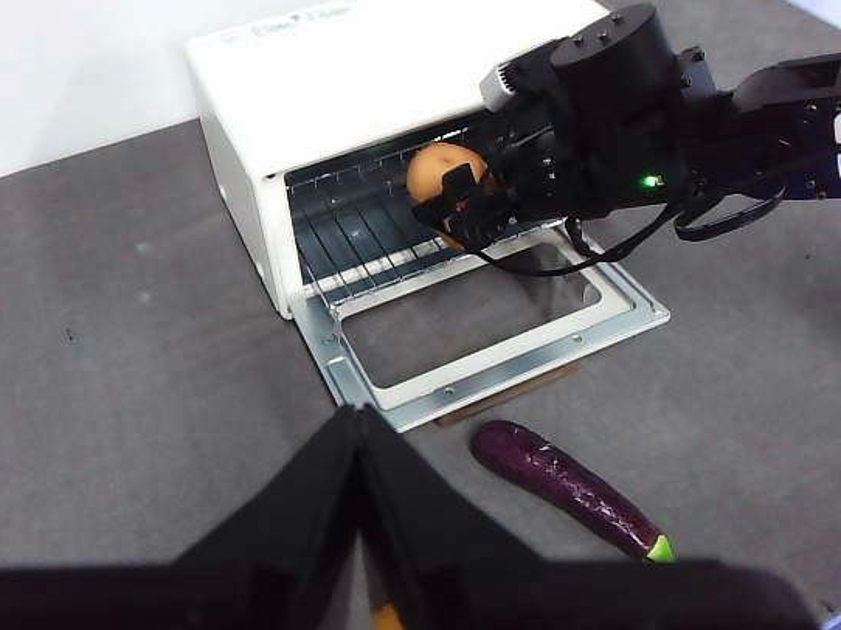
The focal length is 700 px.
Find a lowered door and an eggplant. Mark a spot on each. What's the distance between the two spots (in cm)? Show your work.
Lowered door: pixel (500, 360), depth ~ 58.0 cm
Eggplant: pixel (570, 484), depth ~ 51.8 cm
Gap across the image ~ 9.2 cm
Depth gap = 58.0 - 51.8 = 6.2 cm
Distance = sqrt(gap across the image**2 + depth gap**2) = sqrt(9.2**2 + 6.2**2) = 11.1 cm
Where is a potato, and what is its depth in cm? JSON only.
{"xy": [432, 168], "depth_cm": 53.8}
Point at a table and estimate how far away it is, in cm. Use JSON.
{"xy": [50, 377], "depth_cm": 64.8}
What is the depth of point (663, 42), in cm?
38.5
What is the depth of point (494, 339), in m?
0.650
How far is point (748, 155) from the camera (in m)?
0.378
